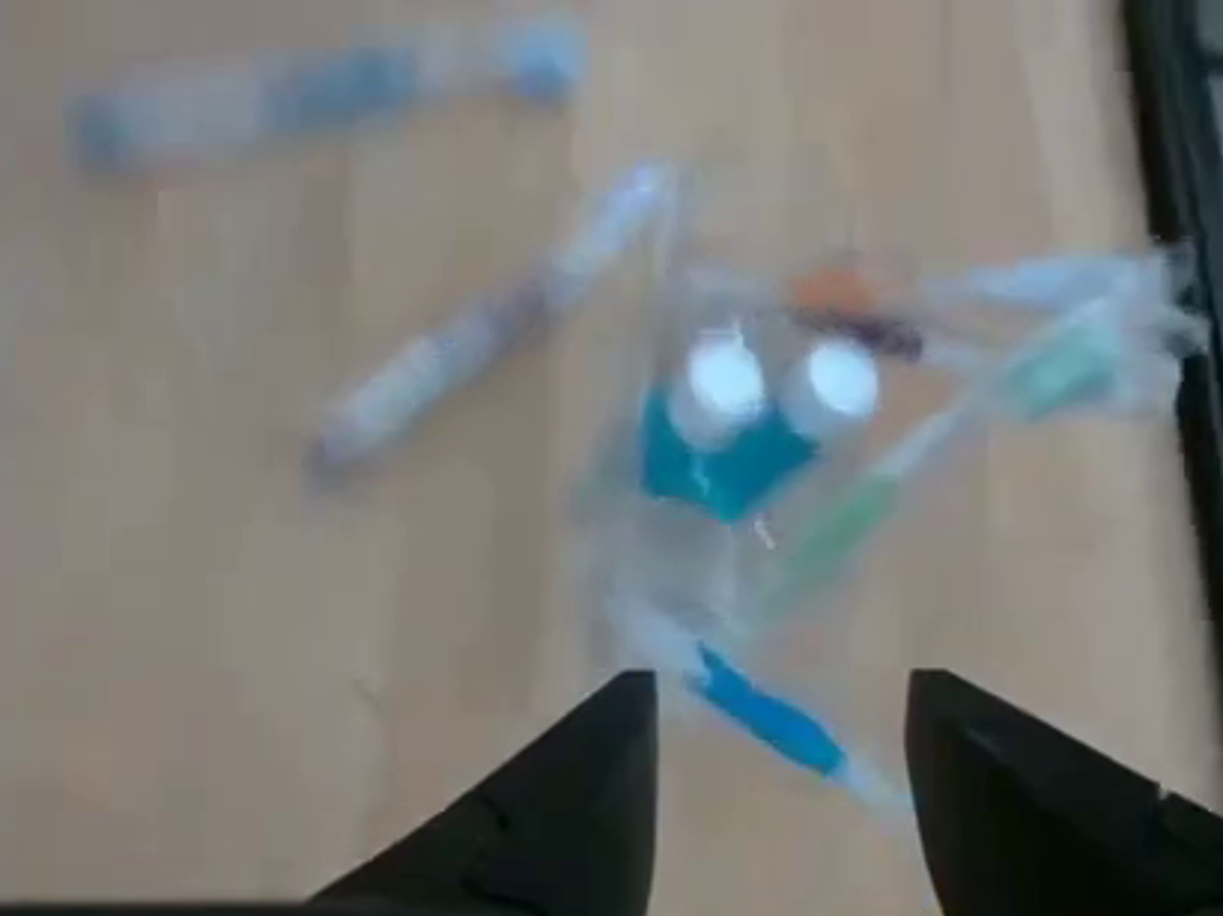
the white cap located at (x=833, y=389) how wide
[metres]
0.029

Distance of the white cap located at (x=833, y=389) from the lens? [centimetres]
26.9

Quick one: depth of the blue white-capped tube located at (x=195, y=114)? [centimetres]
32.5

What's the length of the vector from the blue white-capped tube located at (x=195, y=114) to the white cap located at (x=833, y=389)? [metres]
0.239

